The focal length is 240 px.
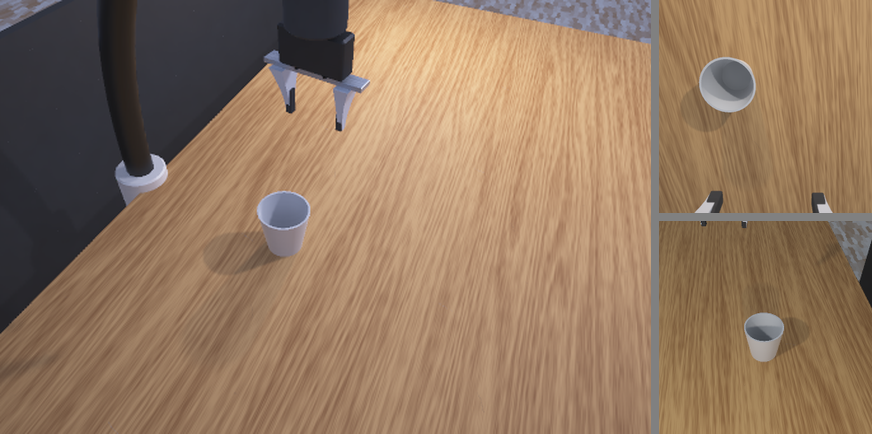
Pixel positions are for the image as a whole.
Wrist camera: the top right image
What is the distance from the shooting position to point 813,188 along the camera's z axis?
0.488 metres

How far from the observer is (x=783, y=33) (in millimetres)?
398

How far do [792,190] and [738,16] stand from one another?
0.352 metres

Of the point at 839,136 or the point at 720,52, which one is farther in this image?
the point at 839,136

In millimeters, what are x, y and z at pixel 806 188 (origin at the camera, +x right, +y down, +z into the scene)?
(86, 172, 489)

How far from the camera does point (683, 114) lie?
0.452 metres

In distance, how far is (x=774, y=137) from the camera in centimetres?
45.7

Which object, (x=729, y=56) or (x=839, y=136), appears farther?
(x=839, y=136)

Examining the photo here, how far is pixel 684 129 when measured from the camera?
0.462 metres

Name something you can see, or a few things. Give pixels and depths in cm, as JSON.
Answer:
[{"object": "cup", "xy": [727, 84], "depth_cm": 42.6}]

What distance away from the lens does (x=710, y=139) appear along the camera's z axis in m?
0.466

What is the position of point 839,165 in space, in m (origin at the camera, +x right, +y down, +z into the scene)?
(0.150, 0.120, 0.469)

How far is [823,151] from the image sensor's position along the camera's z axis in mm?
461

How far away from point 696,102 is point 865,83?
1.014 feet

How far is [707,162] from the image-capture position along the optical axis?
1.579 ft

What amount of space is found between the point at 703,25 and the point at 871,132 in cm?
36.1

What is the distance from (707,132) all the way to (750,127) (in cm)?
8.4
